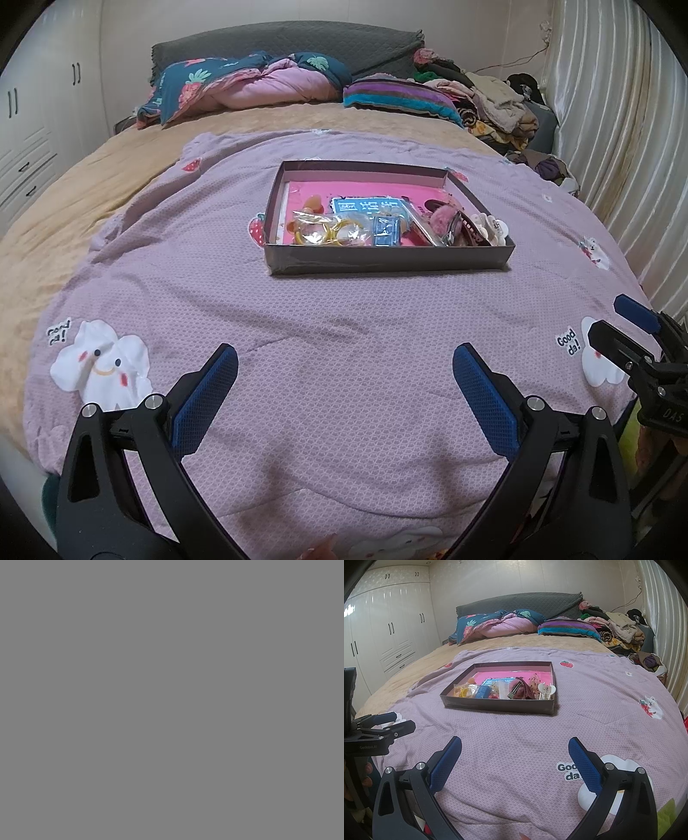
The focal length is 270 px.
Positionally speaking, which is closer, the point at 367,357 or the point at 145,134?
the point at 367,357

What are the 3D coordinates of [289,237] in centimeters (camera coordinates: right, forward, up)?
(-6.6, 31.9, 4.6)

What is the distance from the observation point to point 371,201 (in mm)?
389

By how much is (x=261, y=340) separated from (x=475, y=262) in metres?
0.25

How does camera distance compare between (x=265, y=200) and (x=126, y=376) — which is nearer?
(x=126, y=376)

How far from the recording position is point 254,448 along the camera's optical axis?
14.8 cm

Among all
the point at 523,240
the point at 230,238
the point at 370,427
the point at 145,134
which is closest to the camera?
the point at 370,427

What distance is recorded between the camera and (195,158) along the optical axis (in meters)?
0.45

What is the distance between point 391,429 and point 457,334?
4.40 inches

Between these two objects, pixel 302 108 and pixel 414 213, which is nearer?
pixel 414 213

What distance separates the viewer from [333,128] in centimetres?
74.7

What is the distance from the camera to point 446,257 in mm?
281

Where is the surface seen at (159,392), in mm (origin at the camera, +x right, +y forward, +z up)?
(-154, 166, -99)

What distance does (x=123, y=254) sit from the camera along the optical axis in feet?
0.90

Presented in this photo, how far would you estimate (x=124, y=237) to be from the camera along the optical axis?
27.5 centimetres

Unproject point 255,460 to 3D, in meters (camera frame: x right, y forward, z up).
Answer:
(-0.060, 0.142, -0.127)

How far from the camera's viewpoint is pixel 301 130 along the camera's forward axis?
2.045 feet

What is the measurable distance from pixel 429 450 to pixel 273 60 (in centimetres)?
155.3

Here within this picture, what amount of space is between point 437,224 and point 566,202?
0.56m

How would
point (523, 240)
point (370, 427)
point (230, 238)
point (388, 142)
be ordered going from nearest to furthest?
point (370, 427) → point (230, 238) → point (523, 240) → point (388, 142)

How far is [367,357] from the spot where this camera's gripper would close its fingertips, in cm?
8.9

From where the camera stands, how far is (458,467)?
144 mm

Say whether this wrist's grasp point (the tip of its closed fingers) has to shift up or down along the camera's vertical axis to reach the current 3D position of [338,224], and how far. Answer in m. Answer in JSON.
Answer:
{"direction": "up", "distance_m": 0.089}

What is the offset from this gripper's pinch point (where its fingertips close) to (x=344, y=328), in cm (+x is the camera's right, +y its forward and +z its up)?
(0.1, 9.9, -1.2)

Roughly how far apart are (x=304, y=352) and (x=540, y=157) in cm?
191.4

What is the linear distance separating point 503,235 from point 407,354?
0.709ft

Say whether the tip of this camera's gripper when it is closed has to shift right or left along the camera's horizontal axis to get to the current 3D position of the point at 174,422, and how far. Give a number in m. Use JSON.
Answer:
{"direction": "left", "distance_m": 0.048}
